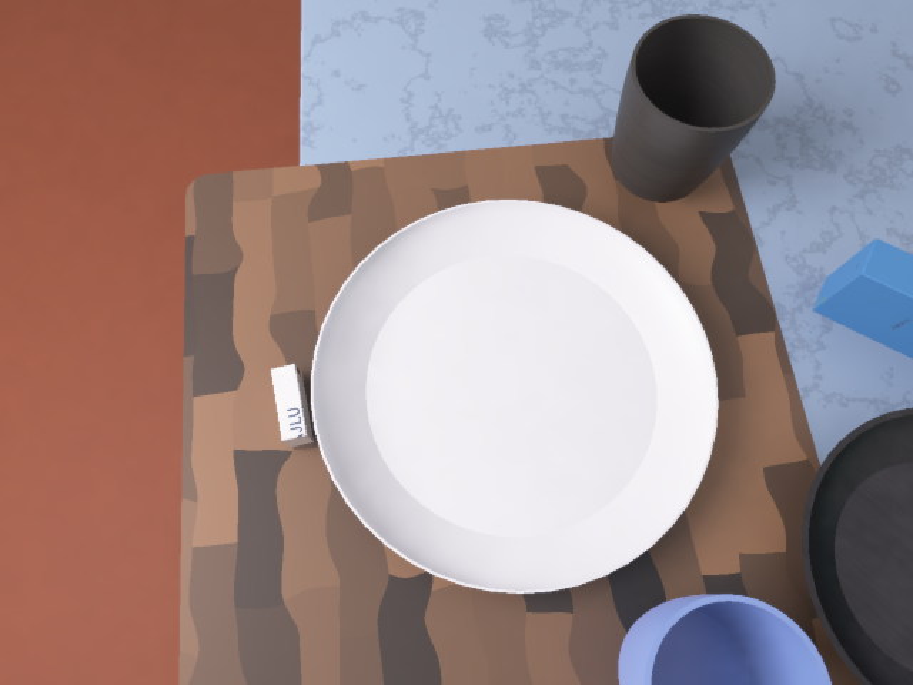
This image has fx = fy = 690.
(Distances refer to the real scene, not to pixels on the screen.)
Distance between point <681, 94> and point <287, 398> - 381 millimeters
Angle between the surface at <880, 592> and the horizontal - 0 degrees
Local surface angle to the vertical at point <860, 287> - 0 degrees
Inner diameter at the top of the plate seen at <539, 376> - 276 millimeters
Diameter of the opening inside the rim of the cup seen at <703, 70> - 91 millimeters
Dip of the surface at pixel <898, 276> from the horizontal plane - 0 degrees
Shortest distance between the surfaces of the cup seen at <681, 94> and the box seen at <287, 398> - 287 millimeters
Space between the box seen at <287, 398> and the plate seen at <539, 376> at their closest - 6 millimeters
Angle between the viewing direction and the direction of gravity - 19 degrees
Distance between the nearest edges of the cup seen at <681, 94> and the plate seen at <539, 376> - 47 millimeters
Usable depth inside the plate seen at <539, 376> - 23 millimeters
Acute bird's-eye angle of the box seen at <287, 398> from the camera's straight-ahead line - 16 degrees
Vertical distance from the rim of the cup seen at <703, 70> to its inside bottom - 99 millimeters
